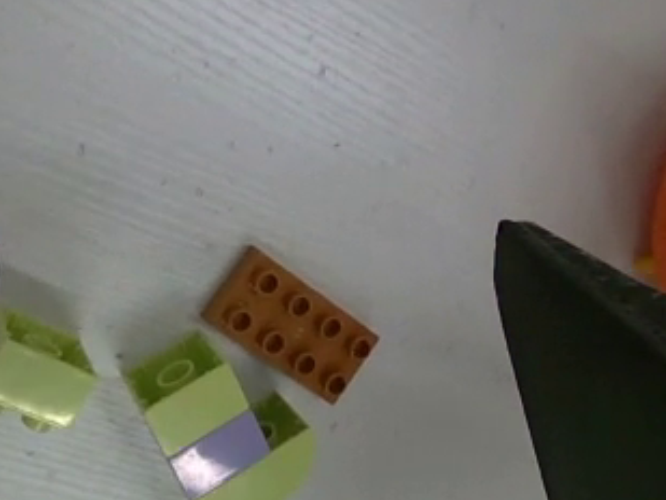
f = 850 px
**Using top-left origin pixel coordinates, which of the purple brick at (x=233, y=447) or the orange brick at (x=268, y=309) has the minimum vertical coordinate? Format: JSON**
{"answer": "the orange brick"}

**Which of the image's two halves, right or left, should you print if you want the purple brick at (x=233, y=447) in the print? Format: JSON**
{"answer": "left"}

